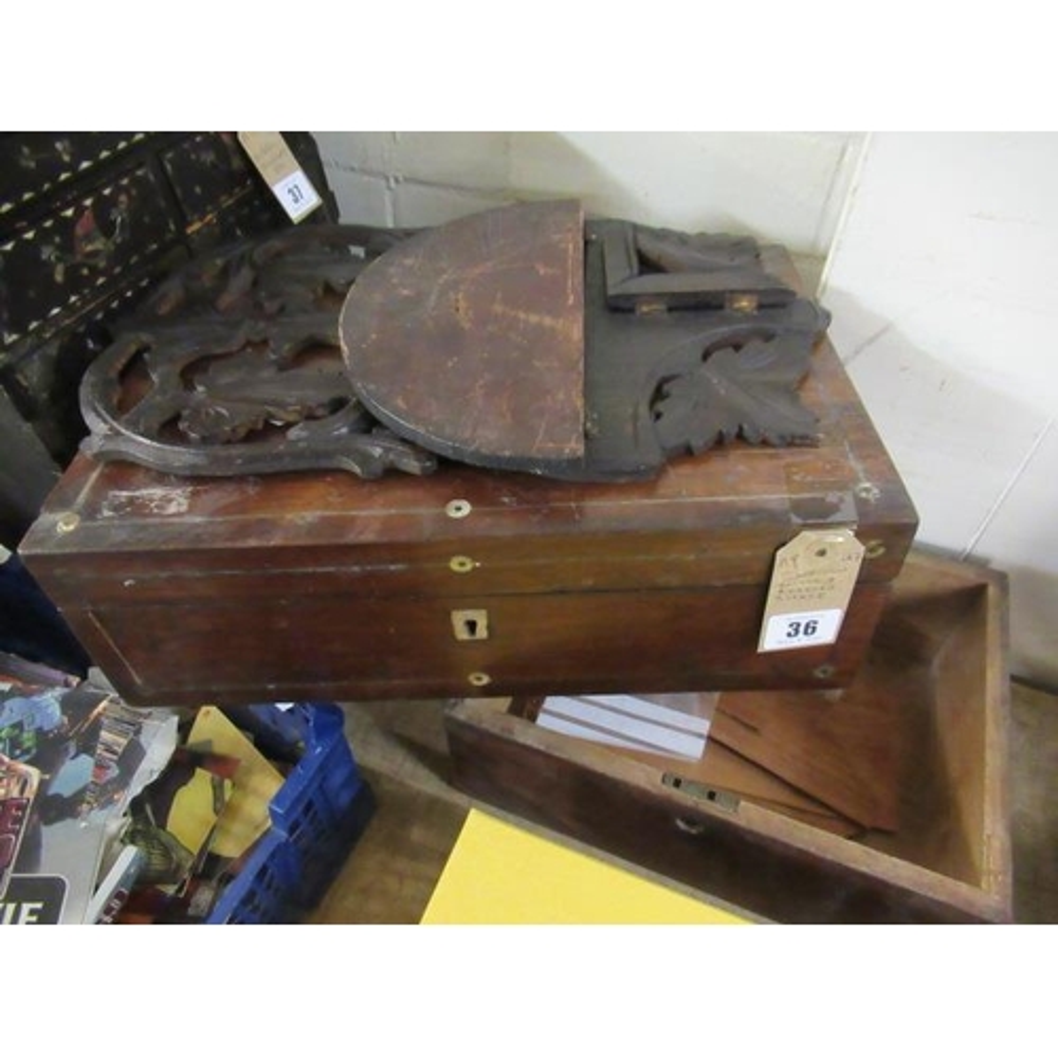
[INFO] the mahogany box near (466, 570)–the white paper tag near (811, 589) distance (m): 0.17
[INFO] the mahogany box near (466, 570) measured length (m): 0.42
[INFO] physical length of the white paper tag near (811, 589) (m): 0.07
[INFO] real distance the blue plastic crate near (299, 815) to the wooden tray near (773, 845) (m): 0.28
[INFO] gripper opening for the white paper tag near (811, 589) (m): 0.04
